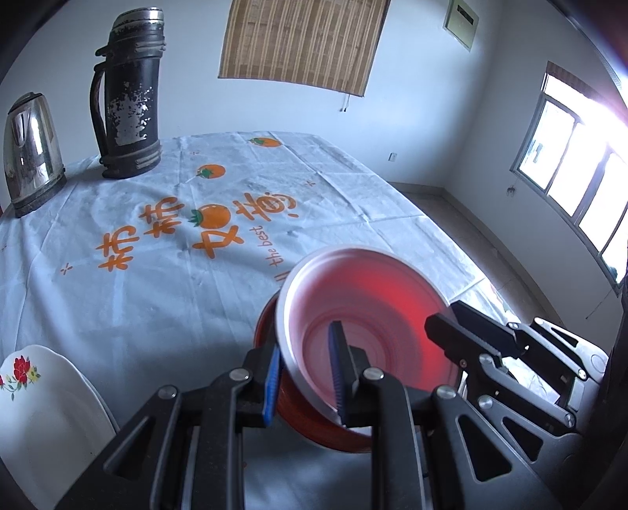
### Along the viewing direction, how far away is the point at (272, 451)?
approx. 0.13 metres

### What's the range from the camera to the point at (327, 106)?
approx. 1.59 metres

### 1 metre: is the point at (419, 163) farther than that from the camera?
yes

### What is the depth value of the point at (448, 122)?
approx. 2.06 metres

### Guess how far the point at (382, 153) is from the lens.
approx. 2.13 metres

### Give the 3D distance separating the point at (272, 451) and the point at (327, 106).
approx. 2.04 metres

### What is the distance between the camera and the point at (479, 121)?
approx. 2.08 metres

